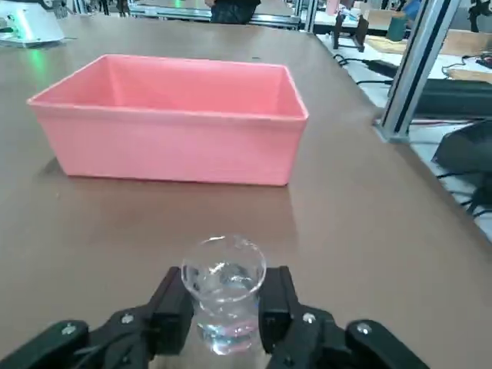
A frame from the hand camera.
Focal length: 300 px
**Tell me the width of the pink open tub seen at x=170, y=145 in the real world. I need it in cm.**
Around 30.4 cm, I'd say.

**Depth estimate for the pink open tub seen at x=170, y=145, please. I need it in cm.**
It's 36.0 cm away.

